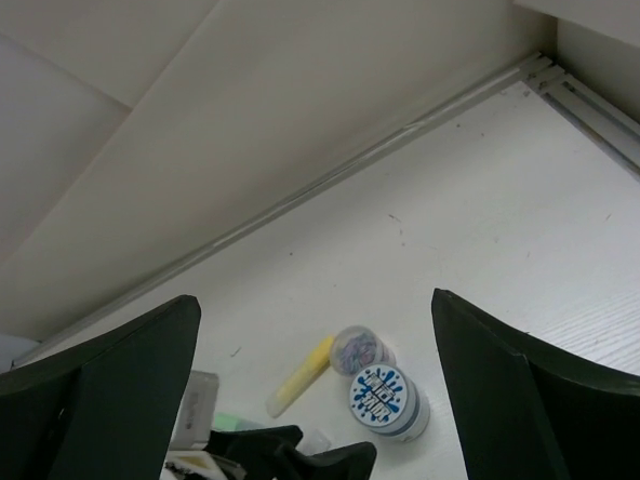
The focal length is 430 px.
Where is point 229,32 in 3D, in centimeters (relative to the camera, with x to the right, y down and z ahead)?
(-10.8, -24.8, 51.6)

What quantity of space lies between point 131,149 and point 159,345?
55.7 cm

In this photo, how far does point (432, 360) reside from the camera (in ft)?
1.51

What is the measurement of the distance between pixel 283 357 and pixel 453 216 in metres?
0.28

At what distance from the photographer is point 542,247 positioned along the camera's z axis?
0.47 metres

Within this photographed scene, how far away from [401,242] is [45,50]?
47.6cm

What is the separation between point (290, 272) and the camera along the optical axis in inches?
24.85

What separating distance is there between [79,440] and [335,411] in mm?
435

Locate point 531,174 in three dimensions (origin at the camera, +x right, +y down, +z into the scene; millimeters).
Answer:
(265, -82, 528)

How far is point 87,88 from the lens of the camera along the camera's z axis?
52.8cm

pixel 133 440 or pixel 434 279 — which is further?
pixel 434 279

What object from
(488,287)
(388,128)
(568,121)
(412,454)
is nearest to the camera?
(412,454)

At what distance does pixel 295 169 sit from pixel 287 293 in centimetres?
21.8

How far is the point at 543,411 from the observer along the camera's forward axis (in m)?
0.07

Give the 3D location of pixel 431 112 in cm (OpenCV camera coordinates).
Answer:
(18.0, -20.4, 68.3)

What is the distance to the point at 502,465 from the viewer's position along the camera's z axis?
0.09m

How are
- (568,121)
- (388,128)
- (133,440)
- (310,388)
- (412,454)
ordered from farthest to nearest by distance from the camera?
1. (388,128)
2. (568,121)
3. (310,388)
4. (412,454)
5. (133,440)

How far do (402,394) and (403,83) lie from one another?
456mm

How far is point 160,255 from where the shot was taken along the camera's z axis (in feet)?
2.58

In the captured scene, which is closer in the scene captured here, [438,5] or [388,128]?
[438,5]

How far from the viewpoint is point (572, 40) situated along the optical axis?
57.2cm

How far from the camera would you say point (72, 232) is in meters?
0.70

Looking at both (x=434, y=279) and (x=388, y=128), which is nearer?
(x=434, y=279)
